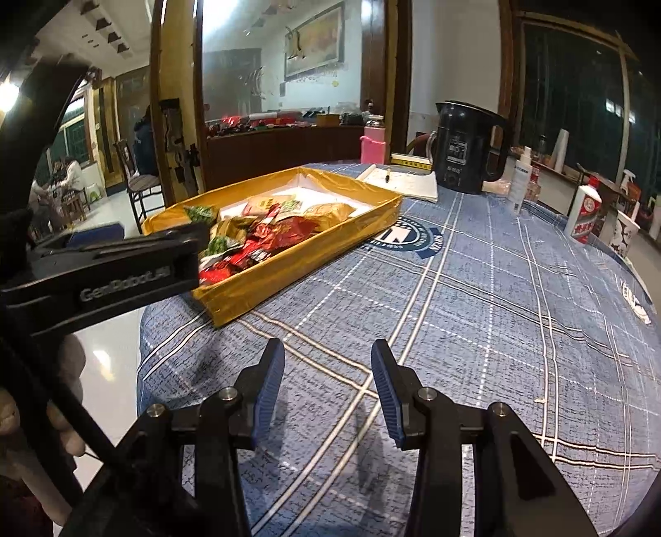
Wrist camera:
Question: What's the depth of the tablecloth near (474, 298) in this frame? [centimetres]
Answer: 23.7 centimetres.

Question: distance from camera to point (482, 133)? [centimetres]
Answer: 46.5 centimetres.

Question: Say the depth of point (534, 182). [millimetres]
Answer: 455 millimetres.

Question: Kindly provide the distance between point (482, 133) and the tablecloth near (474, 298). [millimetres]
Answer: 497 millimetres.

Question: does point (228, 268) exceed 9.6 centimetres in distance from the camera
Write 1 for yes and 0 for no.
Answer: 1

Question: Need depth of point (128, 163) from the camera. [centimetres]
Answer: 166.3 centimetres.

